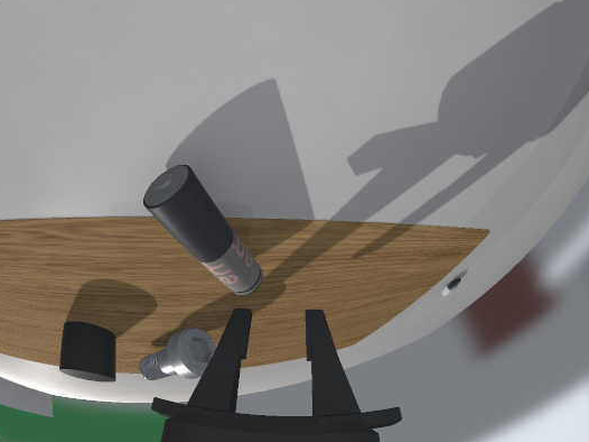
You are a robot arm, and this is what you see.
Pixel (360, 219) and the battery at (202, 228): which of them is farther from the lens?
pixel (360, 219)
If you measured straight from pixel (488, 173) to the bolt at (180, 356) with a ruler, what would you get?
about 18.9 cm
Please verify whether the lens is less than 8 cm from pixel (265, 321). True or false?
false
Please identify which of the plug at (450, 287) and the bolt at (180, 356) is nearest the camera.
the bolt
Let me know whether the cylinder at (87, 352) is farther from the camera than 5.1 cm. True or false?
true
Find how much deeper pixel (488, 173) is than pixel (62, 199) in this image.
about 4.5 cm
How far from the camera would you say pixel (473, 122) is?
about 6.8 cm
